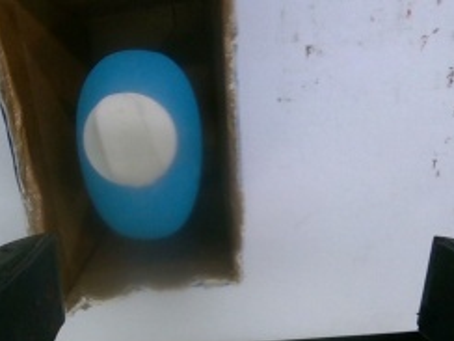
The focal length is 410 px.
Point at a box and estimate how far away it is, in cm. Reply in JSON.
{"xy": [49, 38], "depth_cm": 22.2}
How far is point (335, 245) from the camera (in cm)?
36.3
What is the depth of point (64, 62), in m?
0.242
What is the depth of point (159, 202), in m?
0.170
